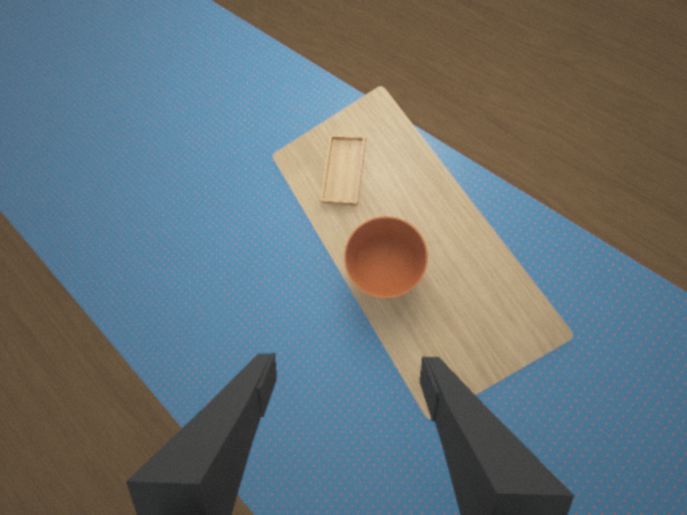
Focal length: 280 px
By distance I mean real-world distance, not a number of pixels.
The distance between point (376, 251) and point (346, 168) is 14.3 cm.
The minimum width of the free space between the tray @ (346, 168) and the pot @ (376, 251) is 5.5 cm.
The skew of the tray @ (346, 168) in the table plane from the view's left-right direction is 82°.
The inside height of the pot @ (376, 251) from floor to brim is 5.4 cm.
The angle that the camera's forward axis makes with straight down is 13°.
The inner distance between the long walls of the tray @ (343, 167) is 5.0 cm.
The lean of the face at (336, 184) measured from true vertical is 90°.
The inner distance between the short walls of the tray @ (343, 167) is 10.4 cm.
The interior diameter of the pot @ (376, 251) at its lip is 10.0 cm.
